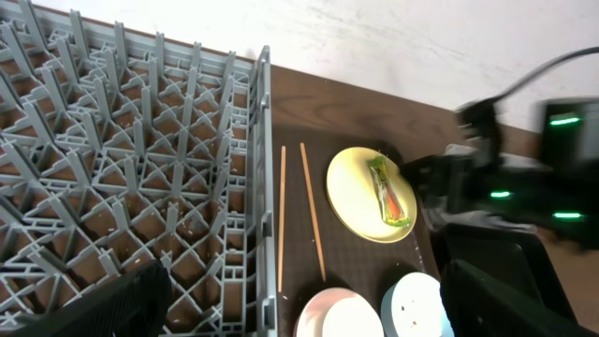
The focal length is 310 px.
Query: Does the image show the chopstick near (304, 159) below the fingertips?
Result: No.
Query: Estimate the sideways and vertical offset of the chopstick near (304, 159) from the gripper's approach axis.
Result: Right: 5 millimetres, down: 149 millimetres.
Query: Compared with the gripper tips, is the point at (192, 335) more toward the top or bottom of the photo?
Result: Bottom.
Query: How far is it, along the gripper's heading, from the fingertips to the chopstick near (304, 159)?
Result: 418 millimetres.
